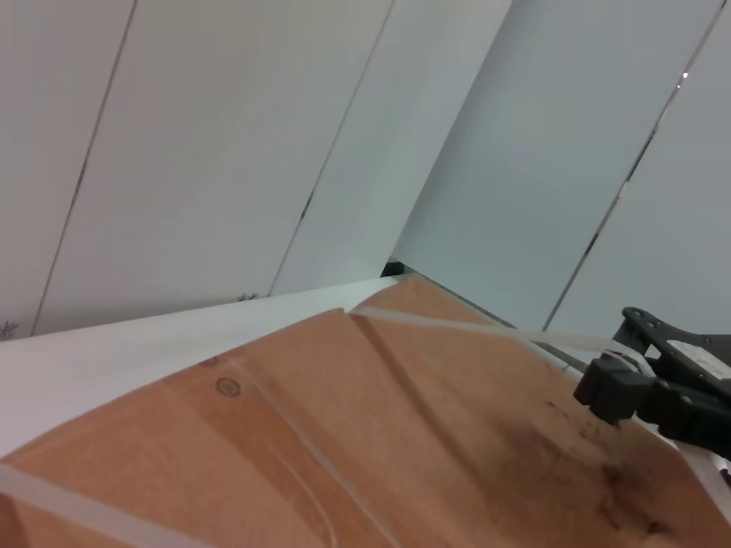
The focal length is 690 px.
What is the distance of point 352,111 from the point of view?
3.245 ft

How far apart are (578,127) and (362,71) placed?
1.500 feet

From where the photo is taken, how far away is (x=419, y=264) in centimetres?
141.0

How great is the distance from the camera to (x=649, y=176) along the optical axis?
3.830ft

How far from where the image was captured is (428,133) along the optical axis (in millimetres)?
1232

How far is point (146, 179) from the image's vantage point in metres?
0.75

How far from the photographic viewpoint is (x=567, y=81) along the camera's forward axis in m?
1.22

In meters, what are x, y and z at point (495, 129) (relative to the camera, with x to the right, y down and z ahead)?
(0.254, -0.274, 1.294)

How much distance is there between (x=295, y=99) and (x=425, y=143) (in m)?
0.42

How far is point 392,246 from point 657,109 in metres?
0.52

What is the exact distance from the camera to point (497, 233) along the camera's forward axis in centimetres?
131.5

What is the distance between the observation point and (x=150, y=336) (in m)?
0.81

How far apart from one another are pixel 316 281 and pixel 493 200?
0.39 metres

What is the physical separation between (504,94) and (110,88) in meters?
0.81

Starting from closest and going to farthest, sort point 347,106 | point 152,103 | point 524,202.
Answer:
point 152,103
point 347,106
point 524,202

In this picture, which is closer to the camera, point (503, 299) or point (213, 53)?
point (213, 53)

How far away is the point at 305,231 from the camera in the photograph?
41.72 inches

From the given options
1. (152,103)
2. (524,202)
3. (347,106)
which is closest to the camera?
(152,103)

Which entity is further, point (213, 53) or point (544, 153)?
point (544, 153)

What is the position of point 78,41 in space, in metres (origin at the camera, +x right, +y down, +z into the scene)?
(-0.240, -0.203, 0.604)

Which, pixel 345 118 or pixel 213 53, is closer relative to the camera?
pixel 213 53

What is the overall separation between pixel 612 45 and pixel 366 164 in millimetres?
469

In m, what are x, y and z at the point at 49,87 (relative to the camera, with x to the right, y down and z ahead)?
(-0.266, -0.164, 0.607)
